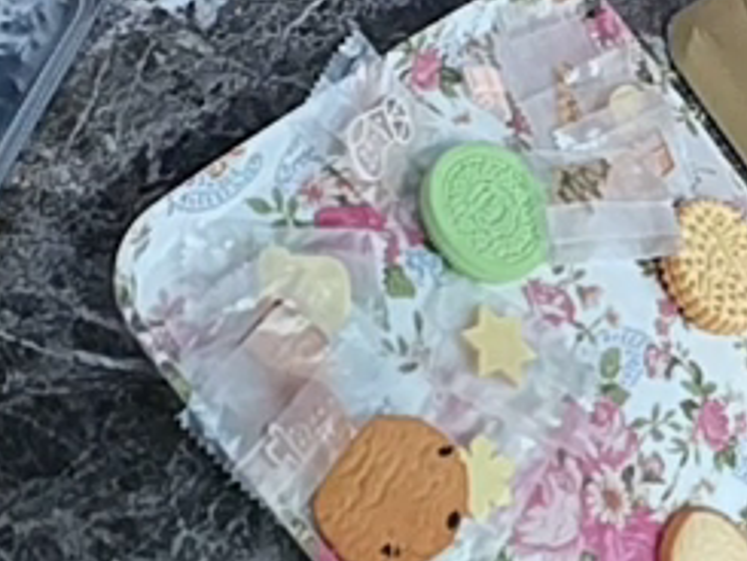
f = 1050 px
<question>In top-left-origin pixel coordinates, would checking whether the y of the green cookie at (480, 193) is below the y of the tan cookie at (391, 507) numerically return true?
Options: yes | no</question>
<answer>yes</answer>
<question>Reading the photo row by row from the bottom, which of the green cookie at (480, 193) or the tan cookie at (391, 507) would you reach first?
Options: the green cookie | the tan cookie</question>
<answer>the tan cookie</answer>
